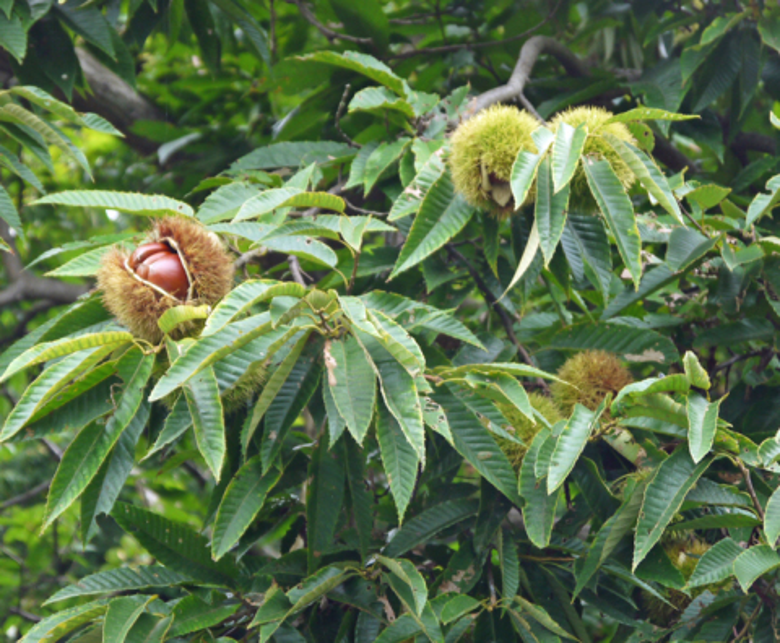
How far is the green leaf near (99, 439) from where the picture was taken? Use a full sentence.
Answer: Along the camera's viewing axis, the green leaf near (99, 439) is 63.2 centimetres out.
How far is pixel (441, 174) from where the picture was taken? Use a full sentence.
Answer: Along the camera's viewing axis, pixel (441, 174) is 70.8 centimetres out.
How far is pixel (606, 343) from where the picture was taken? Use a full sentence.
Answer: Along the camera's viewing axis, pixel (606, 343) is 79.4 centimetres out.
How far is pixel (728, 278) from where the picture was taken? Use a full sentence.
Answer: Along the camera's viewing axis, pixel (728, 278) is 81.5 centimetres out.
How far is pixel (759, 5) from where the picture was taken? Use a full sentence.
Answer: Along the camera's viewing axis, pixel (759, 5) is 91.8 centimetres out.
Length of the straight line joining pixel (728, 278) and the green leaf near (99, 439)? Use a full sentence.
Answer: The green leaf near (99, 439) lies at a distance from pixel (728, 278) of about 44.5 centimetres.
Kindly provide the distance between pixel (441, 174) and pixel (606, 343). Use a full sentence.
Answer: A straight line from pixel (441, 174) to pixel (606, 343) would be 17.9 centimetres long.
